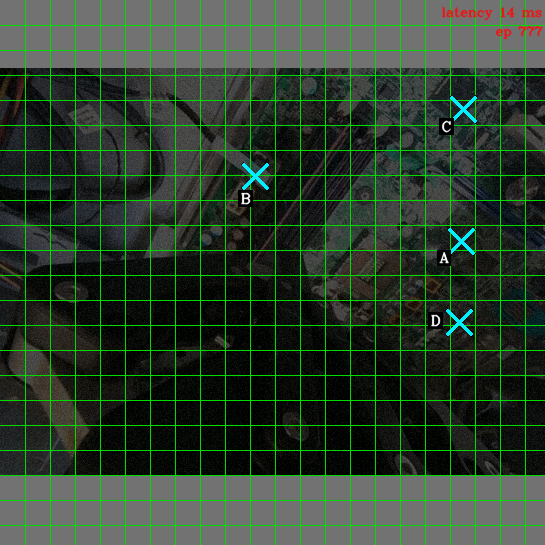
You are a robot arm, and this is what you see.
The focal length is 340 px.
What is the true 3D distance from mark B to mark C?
Looks like 4.9 inches.
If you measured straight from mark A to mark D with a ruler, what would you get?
Roughly 2.8 inches in a straight line.
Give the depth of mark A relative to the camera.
Its depth is about 9.1 inches.
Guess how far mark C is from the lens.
Mark C sits about 7.4 inches away.
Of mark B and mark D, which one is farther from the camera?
Mark D is the more distant one.
